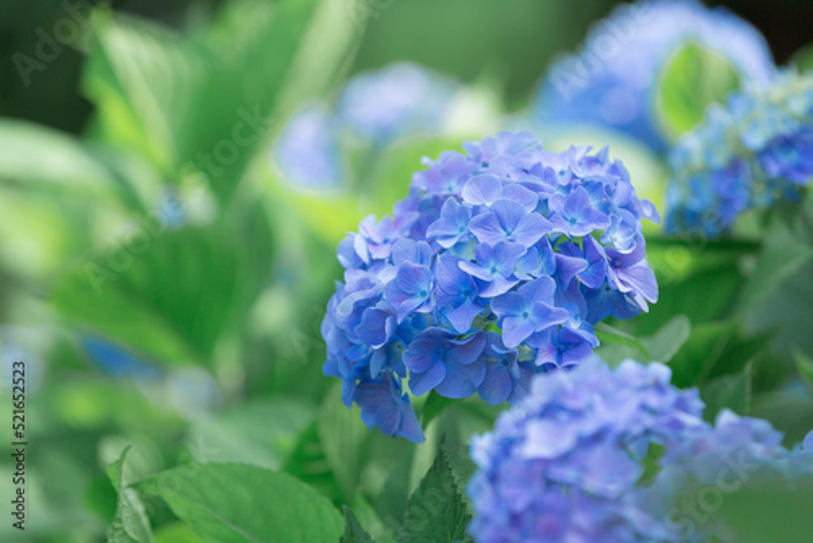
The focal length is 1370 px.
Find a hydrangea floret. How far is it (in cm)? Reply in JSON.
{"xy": [485, 277], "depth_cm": 54.0}
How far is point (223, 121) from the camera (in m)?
0.858
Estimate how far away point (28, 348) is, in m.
0.997
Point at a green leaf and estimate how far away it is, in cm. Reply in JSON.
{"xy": [166, 290], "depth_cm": 81.6}
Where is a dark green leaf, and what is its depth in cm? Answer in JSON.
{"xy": [251, 433], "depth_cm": 74.9}
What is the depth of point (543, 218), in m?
0.545
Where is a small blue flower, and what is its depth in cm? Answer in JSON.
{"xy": [509, 225], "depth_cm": 54.7}
